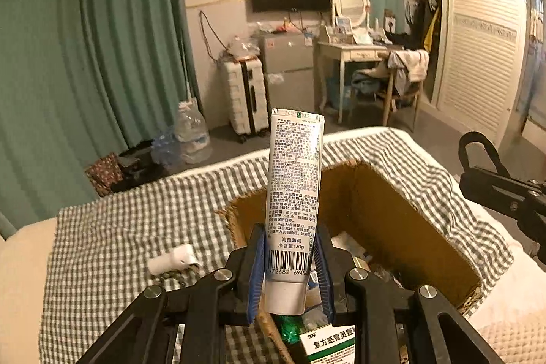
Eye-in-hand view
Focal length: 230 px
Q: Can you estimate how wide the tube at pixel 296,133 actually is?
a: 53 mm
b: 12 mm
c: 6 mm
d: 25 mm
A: d
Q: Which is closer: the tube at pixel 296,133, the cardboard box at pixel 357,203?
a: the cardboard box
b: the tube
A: b
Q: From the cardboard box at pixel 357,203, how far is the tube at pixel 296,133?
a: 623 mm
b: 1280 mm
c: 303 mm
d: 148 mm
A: c
